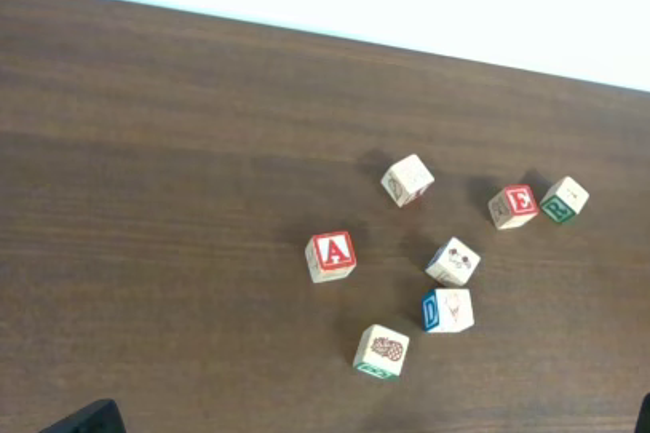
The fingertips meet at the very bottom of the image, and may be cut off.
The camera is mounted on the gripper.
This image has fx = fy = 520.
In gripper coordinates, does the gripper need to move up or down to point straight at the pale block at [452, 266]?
down
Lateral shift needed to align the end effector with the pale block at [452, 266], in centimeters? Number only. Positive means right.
5.7
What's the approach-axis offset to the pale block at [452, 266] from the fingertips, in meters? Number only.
0.313
